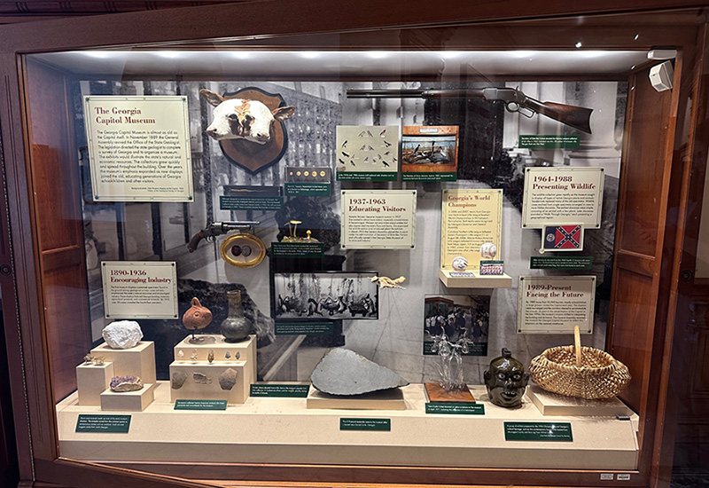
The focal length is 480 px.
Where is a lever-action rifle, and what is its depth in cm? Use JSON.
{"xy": [493, 95], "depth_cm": 203.1}
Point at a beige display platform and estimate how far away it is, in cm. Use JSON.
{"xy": [331, 444], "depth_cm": 204.0}
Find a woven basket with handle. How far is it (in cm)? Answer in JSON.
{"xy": [579, 371], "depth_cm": 206.3}
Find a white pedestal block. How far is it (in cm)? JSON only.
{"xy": [575, 405], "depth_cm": 209.2}
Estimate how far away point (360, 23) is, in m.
1.593
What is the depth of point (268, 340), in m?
2.343
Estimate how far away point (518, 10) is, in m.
1.515
